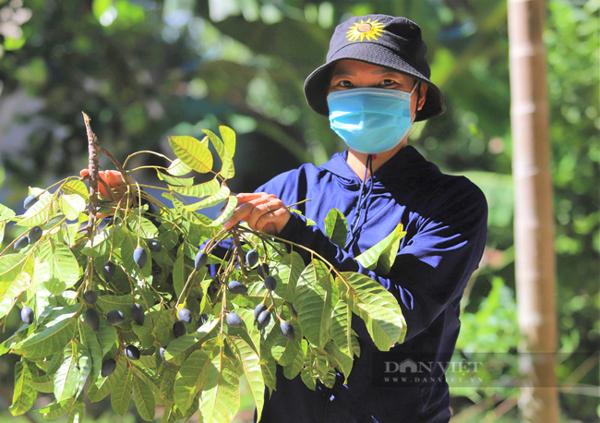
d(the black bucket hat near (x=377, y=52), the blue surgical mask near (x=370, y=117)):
0.4ft
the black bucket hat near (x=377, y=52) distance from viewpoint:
4.4ft
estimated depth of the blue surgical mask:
4.7ft
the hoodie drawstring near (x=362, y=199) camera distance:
4.7ft
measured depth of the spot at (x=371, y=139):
4.8ft
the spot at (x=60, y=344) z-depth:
3.6ft
